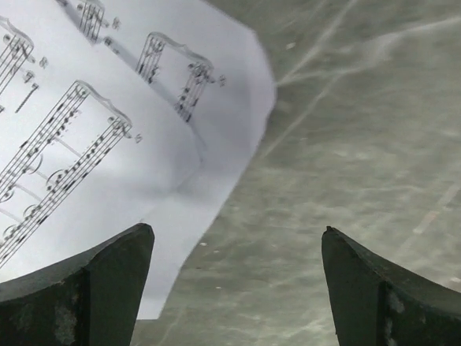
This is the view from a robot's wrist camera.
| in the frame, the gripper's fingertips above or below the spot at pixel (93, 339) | above |
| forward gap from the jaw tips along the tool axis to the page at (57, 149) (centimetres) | 3.5 |
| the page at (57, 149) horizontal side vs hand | left |
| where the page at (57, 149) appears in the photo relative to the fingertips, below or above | above |
